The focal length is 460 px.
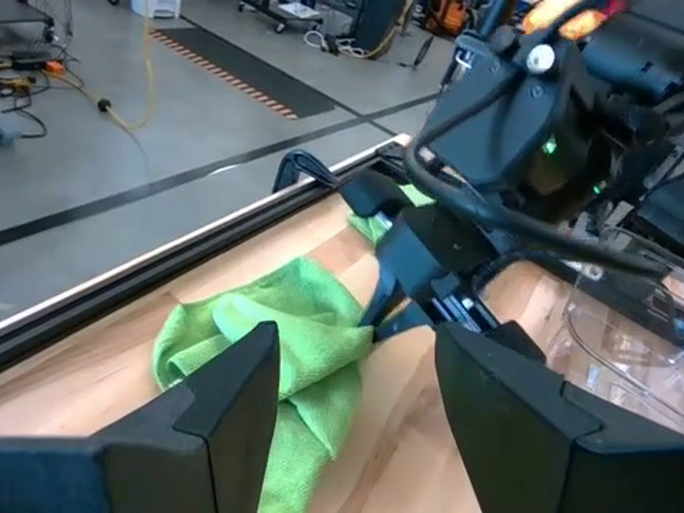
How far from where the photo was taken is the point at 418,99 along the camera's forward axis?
3.819 metres

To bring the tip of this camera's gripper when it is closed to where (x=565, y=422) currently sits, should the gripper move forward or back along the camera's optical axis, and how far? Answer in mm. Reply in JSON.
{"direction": "back", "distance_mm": 47}

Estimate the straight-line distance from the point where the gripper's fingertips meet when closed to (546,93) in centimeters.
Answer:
17.4

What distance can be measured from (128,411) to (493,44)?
31.8 cm

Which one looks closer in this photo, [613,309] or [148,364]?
[148,364]

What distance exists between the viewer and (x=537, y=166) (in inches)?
9.38

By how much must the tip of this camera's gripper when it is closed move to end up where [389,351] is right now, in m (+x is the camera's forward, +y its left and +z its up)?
(0.315, -0.039, -0.067)

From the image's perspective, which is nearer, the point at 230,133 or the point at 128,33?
the point at 230,133

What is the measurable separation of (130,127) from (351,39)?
2711 millimetres

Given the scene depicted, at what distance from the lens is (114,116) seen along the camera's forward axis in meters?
2.285

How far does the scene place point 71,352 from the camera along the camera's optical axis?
32.8cm

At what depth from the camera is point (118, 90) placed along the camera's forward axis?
8.228 ft

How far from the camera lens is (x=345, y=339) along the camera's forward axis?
1.130ft

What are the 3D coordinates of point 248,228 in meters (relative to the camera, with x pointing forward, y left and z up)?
(0.485, 0.099, 0.029)

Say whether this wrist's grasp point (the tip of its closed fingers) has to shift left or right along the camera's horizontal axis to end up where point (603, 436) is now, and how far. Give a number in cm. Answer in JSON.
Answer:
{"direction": "right", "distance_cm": 2.8}

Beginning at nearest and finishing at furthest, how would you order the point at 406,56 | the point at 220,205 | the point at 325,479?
1. the point at 325,479
2. the point at 220,205
3. the point at 406,56

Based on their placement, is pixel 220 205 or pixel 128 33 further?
pixel 128 33

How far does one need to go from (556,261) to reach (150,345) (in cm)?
50.1

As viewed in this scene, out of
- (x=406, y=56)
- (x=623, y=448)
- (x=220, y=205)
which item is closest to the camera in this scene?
(x=623, y=448)

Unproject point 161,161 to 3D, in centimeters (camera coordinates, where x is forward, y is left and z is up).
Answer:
(210.2, 83.7, 44.0)

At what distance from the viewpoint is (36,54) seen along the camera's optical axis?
2464 millimetres

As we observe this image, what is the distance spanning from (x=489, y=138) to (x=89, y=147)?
2206mm

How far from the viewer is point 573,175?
262 millimetres

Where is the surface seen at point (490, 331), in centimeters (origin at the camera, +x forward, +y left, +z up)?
(29.5, -9.3, -4.7)

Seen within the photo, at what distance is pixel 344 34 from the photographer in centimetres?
427.8

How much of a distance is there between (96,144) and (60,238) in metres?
0.680

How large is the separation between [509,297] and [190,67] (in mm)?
3051
